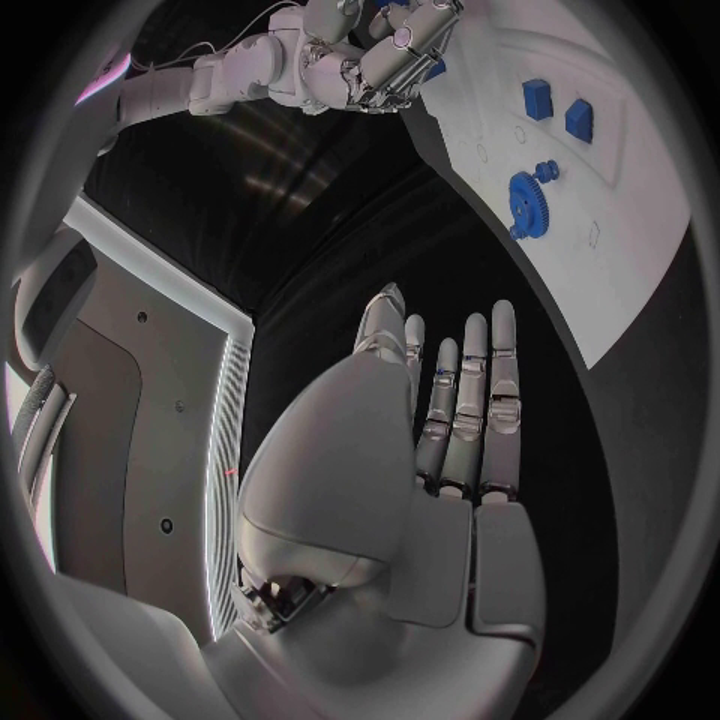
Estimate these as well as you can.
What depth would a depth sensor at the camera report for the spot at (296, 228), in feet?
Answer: 3.8
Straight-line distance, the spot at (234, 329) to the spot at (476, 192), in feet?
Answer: 5.7
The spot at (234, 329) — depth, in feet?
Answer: 4.8
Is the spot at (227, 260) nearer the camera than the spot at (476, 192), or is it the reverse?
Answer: spot at (476, 192)
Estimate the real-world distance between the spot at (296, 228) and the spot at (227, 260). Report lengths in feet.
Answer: 2.0
